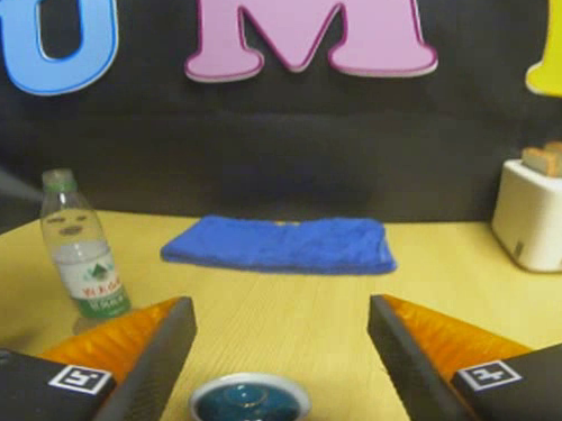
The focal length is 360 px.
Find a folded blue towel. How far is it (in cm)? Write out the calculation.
Location: (277, 244)
Edges: (166, 244), (388, 247)
Size in pixels = √((388 - 166)² + (247 - 244)²) = 222 px
True size ≈ 35.5 cm
Depth = focal length · true size / size in pixels = 360 · 35.5 / 222 = 57.6 cm
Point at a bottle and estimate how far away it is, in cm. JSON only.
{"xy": [80, 249], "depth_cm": 29.8}
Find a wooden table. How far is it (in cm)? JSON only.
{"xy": [456, 289], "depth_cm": 42.0}
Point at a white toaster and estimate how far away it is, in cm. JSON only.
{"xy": [552, 216], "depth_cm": 37.6}
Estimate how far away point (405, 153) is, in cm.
58.9
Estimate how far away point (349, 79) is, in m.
0.550
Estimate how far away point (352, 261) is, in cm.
49.4
